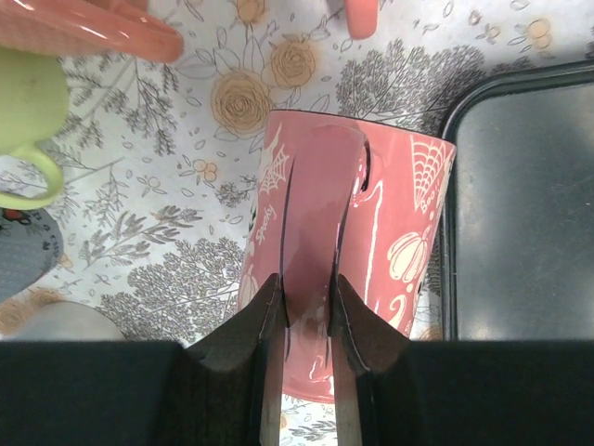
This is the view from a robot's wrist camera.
Query: Compute the depth of pixel <214, 224> in camera coordinates.
1. 0.293 m 2. 0.198 m
Result: 1. 0.293 m
Query: Pixel <139, 24> vs pixel <138, 254>: is the first one farther from the camera?
1. No 2. Yes
Result: 1. No
Query: I want to know how far pixel <533, 255> is from the camera.
1. 2.531 m 2. 1.206 m 3. 0.575 m 4. 0.274 m
Result: 4. 0.274 m
